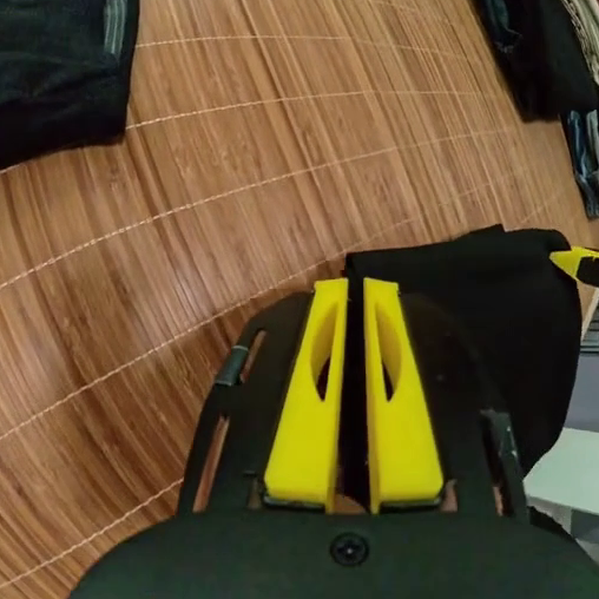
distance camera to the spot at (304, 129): 20.9 cm.
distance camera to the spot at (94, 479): 13.9 cm.
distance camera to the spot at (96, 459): 14.1 cm.
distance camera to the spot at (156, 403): 15.9 cm.
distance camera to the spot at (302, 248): 20.5 cm.
